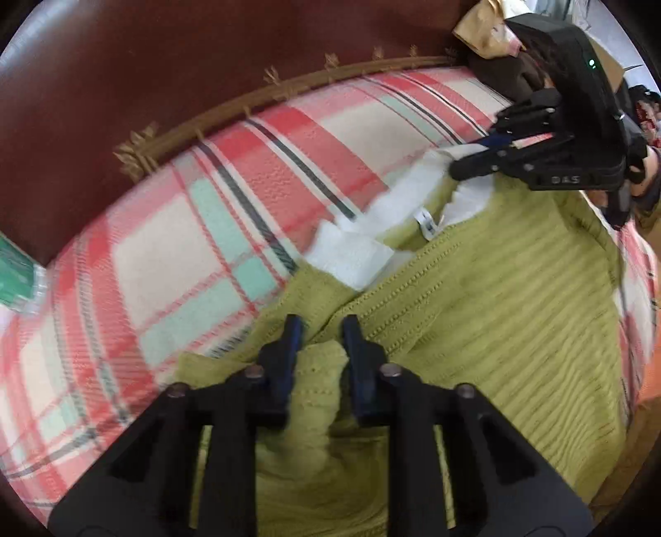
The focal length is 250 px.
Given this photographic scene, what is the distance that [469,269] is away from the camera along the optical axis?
14.9 cm

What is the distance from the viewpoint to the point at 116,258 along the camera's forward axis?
0.164 meters

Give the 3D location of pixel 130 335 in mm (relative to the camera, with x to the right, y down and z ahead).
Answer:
(-138, 53, 139)

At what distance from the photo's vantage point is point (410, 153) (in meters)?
0.201

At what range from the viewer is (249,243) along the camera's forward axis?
0.549ft

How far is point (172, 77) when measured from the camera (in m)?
0.128

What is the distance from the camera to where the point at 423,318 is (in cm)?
13.0

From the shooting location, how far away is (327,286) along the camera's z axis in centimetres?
14.3

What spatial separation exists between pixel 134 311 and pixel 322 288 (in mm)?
139

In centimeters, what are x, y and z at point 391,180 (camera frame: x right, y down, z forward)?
(5.3, -6.3, 18.7)

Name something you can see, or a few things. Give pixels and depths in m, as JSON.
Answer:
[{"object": "olive-green knit sweater", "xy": [496, 314], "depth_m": 0.136}, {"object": "white collar", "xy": [355, 252], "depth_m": 0.151}, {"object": "plaid bed cover", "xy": [174, 264], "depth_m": 0.161}]

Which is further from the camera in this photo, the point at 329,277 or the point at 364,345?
the point at 329,277

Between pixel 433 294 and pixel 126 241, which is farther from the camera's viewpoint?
pixel 126 241

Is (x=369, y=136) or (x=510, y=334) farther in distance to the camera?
(x=369, y=136)

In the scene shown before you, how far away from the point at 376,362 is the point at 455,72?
461mm

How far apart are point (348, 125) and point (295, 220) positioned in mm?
119

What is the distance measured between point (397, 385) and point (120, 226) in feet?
0.806

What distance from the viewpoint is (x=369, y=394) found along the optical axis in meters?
0.075
